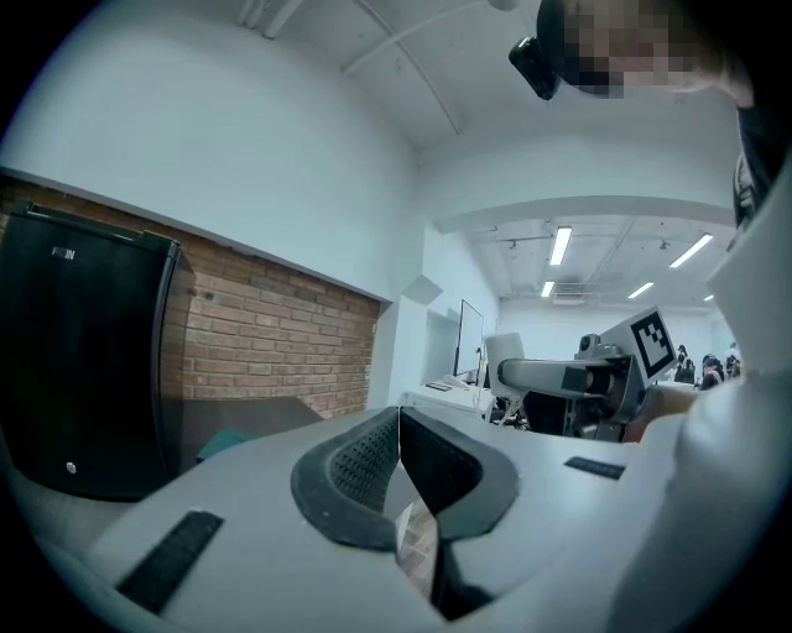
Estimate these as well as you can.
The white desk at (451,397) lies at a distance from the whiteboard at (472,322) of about 1.397 m.
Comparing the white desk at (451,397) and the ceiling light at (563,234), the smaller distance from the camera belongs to the white desk.
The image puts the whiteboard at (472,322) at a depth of 2.434 m.
